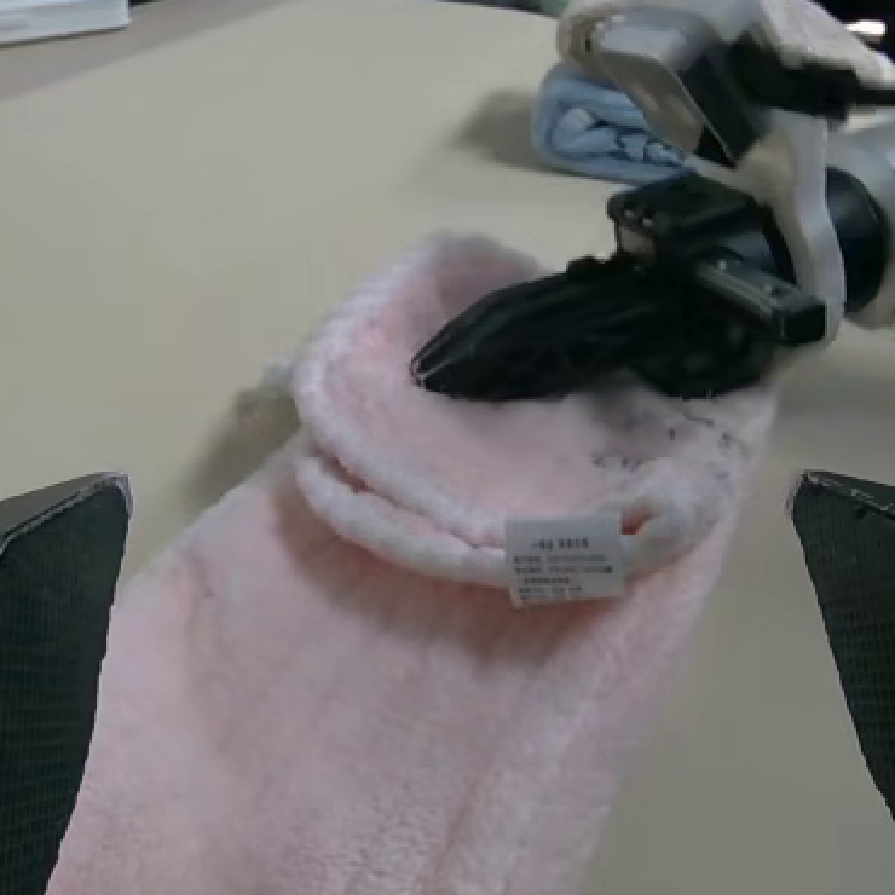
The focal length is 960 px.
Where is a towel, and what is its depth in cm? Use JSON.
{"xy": [354, 758], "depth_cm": 19.1}
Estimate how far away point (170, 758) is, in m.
0.189
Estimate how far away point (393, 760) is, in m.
0.191
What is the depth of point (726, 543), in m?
0.250
